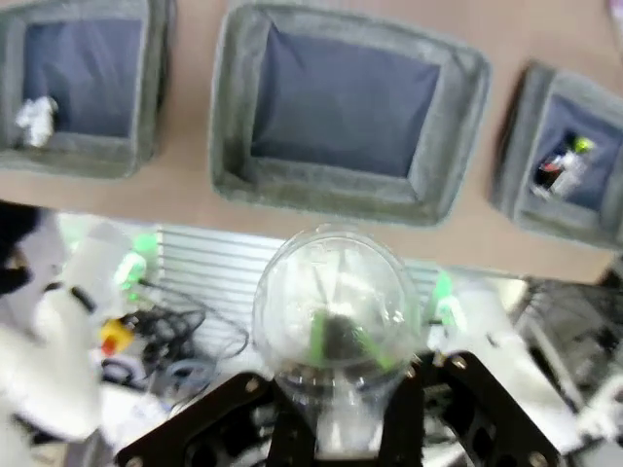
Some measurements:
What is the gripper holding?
It is holding a clear, see-through cup-like object.
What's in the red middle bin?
The middle bin is grey, not red, and it looks empty.
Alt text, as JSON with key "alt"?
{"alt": "Wrist camera view of a black gripper holding a clear cup-like object near three grey bins, with cables and white robot parts below"}
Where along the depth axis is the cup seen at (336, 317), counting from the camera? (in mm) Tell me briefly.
About 98 millimeters.
